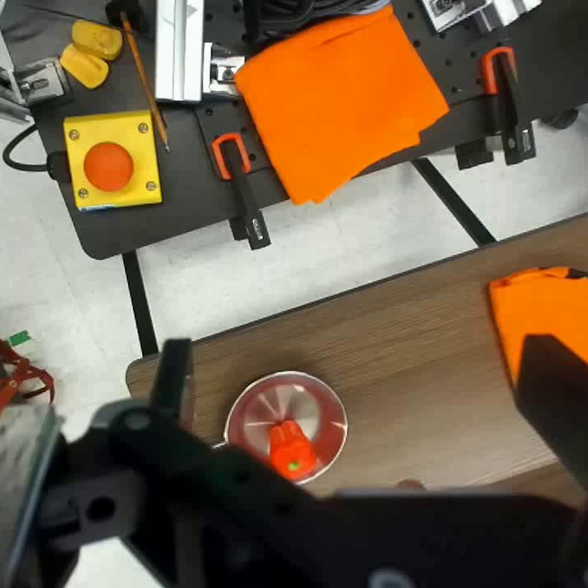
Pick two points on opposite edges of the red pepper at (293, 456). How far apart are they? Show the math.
Actual span ≈ 7.2 cm
Endpoints: (272, 426), (308, 478)
Apparent span = √((308 − 272)² + (478 − 426)²) = 63 px
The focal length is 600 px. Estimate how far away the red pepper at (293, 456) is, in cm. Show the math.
Depth = focal length × actual span / apparent span = 600 × 7.2 / 63 = 68.6 cm
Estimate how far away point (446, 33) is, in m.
0.587
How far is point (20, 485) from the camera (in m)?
0.095
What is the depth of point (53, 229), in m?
1.300
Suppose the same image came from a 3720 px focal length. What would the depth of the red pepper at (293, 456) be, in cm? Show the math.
Depth = focal length × actual span / apparent span = 3720 × 7.2 / 63 = 425.1 cm
